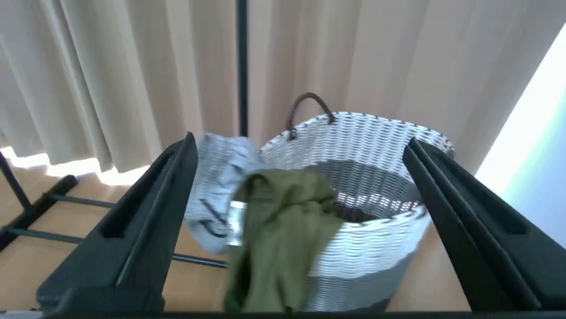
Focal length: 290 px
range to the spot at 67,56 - 854 millimetres
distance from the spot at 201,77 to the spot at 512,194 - 989 millimetres
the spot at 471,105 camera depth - 848 millimetres
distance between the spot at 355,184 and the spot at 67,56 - 937 millimetres
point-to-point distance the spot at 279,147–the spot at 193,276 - 453 millimetres
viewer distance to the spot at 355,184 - 809 millimetres
